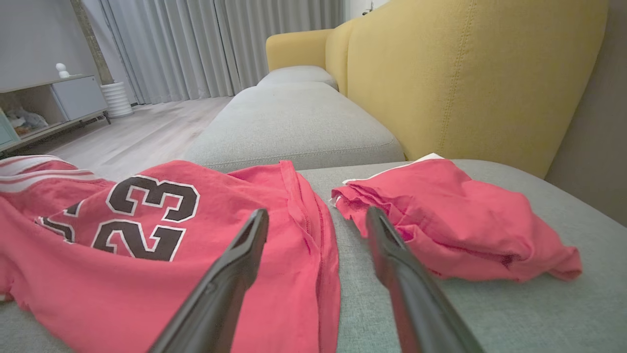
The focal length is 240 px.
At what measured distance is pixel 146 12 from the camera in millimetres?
2872

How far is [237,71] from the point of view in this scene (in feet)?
10.751

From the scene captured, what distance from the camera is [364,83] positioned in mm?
1025

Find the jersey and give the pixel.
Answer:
(189, 286)

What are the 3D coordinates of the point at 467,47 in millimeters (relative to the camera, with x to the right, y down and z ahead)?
(270, -261, 412)

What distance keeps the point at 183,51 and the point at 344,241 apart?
3.892m

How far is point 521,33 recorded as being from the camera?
0.384m

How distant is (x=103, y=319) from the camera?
0.527ft

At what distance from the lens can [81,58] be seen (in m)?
2.504

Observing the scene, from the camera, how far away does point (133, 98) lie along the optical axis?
3336mm

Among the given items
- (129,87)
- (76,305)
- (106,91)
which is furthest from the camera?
(129,87)

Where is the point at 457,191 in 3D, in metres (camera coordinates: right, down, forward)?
(0.149, -0.004, 0.248)

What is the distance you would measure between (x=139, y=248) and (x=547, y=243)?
0.329 meters

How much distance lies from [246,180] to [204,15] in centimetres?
364.9

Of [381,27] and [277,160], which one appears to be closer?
[277,160]

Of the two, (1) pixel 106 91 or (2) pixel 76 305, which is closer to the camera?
(2) pixel 76 305

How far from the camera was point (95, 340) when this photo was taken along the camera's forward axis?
0.150 metres

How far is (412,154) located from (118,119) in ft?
10.837
